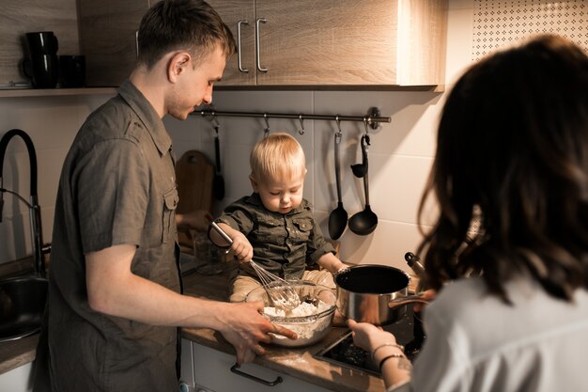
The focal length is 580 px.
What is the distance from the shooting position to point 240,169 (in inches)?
84.4

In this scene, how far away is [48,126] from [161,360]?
120 centimetres

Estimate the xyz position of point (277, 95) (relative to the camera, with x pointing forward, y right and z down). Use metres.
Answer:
(2.00, -0.06, -0.35)

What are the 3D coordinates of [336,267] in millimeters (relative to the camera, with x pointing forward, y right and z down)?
(1721, 127, 212)

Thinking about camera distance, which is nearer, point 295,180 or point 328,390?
point 328,390

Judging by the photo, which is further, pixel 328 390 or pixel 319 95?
pixel 319 95

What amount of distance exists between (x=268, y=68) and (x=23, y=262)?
3.91ft

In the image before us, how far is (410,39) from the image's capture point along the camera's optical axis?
1437 millimetres

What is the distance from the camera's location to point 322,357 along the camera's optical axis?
1.34 meters

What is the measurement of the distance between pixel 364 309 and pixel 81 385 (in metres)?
0.66

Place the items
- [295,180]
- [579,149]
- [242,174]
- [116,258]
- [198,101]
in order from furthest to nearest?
[242,174], [295,180], [198,101], [116,258], [579,149]

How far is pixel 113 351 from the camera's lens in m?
1.28

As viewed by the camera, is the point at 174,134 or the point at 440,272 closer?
the point at 440,272

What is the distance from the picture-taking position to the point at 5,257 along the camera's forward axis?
2076 mm

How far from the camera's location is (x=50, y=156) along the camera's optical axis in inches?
86.5

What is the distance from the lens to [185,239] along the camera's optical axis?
7.14 ft

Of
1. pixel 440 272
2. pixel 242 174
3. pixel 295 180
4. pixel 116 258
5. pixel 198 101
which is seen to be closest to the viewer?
pixel 440 272

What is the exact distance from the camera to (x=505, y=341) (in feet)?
2.16

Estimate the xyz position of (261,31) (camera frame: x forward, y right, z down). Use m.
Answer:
(1.60, -0.09, -0.45)

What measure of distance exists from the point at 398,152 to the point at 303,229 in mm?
376

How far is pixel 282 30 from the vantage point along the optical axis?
5.10ft

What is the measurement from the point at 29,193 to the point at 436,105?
1479mm

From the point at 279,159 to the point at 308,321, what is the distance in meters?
0.48
